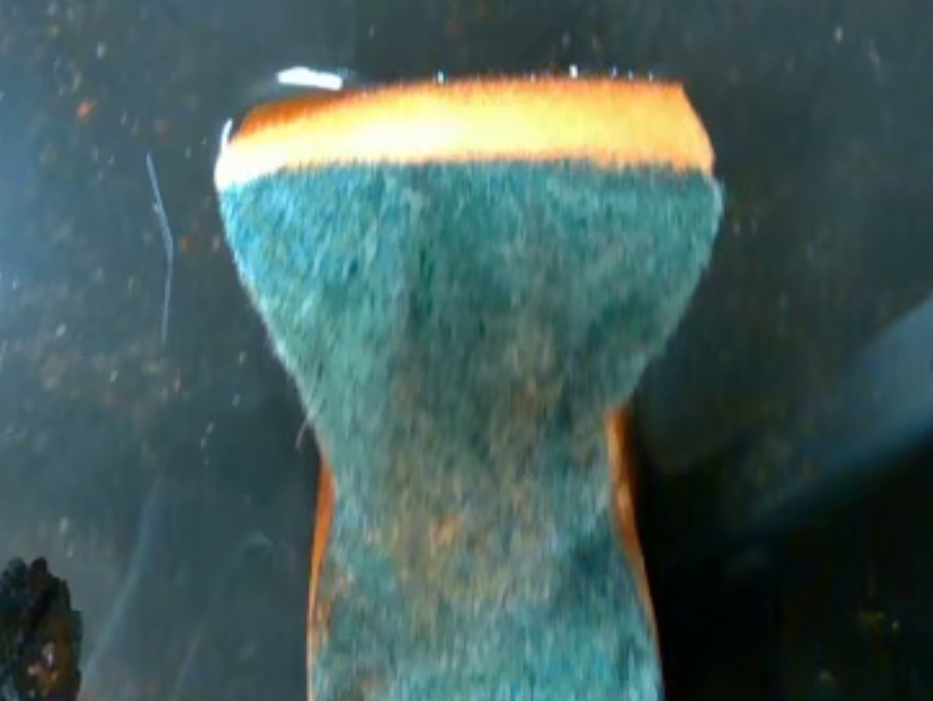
Input: How much distance separates the camera from the sponge, in mm? Reply in plain English.
Output: 83 mm, roughly.
Input: For alignment with the sponge, how should the TCP move sideways and vertically in the tool frame, in mm? Reply in plain English.
Output: You'd go 5 mm to the right and 45 mm up.
